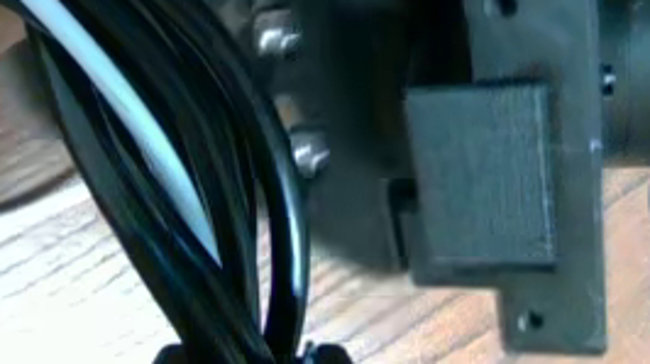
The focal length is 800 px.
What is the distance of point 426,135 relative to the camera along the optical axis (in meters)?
0.109

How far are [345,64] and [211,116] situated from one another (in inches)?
1.19

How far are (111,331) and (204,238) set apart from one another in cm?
11.0

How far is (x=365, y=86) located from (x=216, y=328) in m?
0.046

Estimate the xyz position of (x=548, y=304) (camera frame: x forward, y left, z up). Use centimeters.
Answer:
(11.9, -3.2, -1.7)

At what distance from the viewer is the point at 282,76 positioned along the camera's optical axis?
0.402ft

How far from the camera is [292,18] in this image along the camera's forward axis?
0.119 m

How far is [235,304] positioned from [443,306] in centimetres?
15.7

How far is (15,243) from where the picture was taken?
0.184 m

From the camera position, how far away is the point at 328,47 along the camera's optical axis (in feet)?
0.394

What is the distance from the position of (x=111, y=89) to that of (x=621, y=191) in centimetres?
22.2

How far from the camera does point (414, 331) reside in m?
0.241

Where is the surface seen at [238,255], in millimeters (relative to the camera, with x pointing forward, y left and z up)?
(101, 11, -9)

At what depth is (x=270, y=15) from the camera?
4.70 inches

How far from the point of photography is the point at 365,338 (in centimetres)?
23.3

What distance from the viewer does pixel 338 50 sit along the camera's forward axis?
12.0 cm

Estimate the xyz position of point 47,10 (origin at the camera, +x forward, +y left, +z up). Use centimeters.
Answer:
(9.2, 3.3, 2.1)

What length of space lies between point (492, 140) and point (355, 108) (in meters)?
0.024
